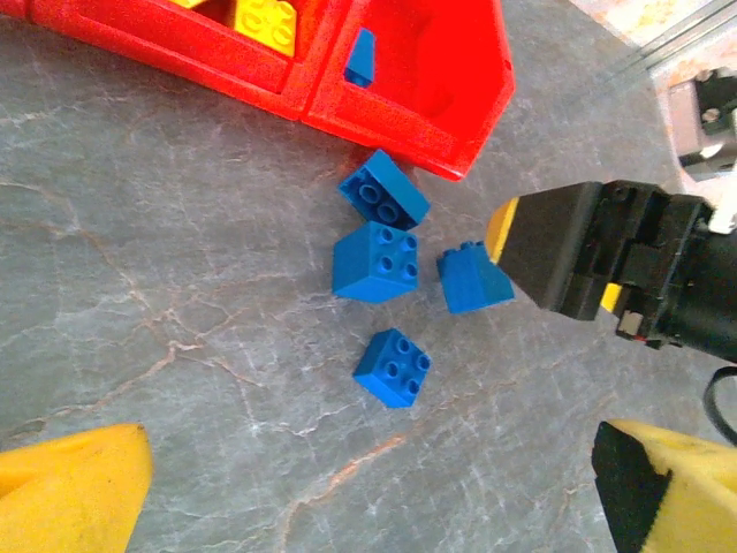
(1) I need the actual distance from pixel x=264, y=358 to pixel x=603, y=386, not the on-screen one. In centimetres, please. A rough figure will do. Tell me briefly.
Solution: Just about 31 centimetres.
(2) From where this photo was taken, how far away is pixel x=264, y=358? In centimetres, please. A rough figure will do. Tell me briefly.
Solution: Maybe 23 centimetres.
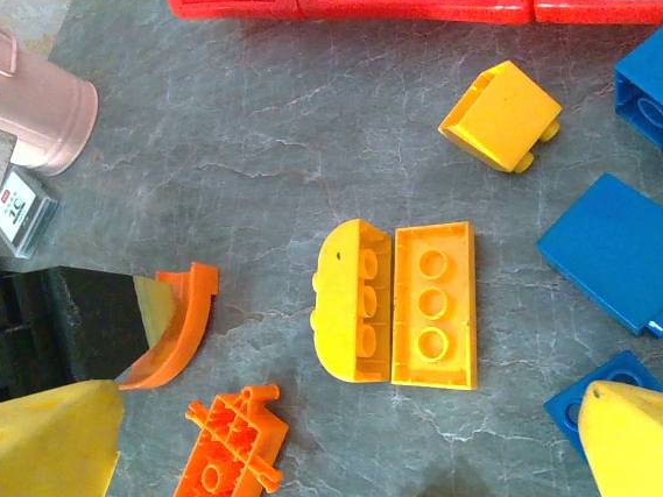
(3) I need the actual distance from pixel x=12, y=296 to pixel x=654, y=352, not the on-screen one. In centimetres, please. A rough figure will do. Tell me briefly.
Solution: Just about 24 centimetres.
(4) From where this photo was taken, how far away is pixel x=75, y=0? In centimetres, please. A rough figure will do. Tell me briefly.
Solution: Maybe 47 centimetres.
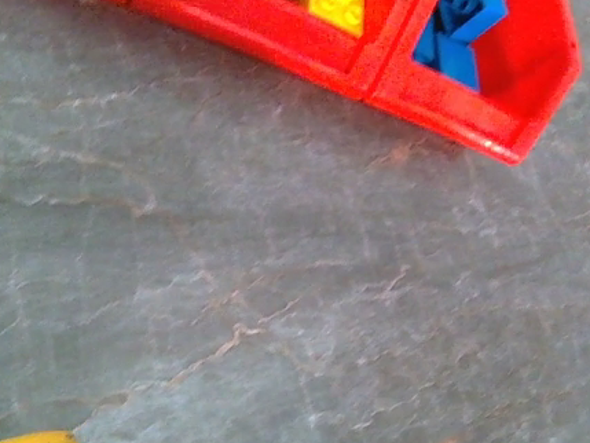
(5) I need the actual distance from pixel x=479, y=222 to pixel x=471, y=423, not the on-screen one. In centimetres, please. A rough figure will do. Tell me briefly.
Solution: Just about 13 centimetres.
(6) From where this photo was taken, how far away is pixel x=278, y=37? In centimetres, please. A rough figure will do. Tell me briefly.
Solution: Maybe 26 centimetres.
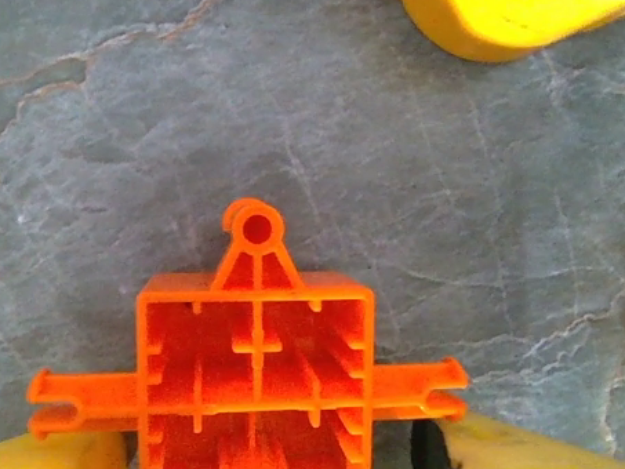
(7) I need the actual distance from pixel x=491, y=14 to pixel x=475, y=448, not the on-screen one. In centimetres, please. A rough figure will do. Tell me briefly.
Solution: Just about 6 centimetres.
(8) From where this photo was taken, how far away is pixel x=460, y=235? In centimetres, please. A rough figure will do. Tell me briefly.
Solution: Maybe 10 centimetres.
